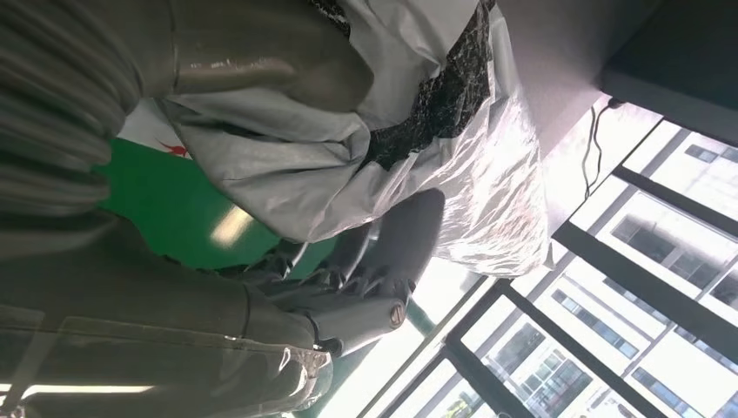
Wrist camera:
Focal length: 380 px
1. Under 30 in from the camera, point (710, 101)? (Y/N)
Y
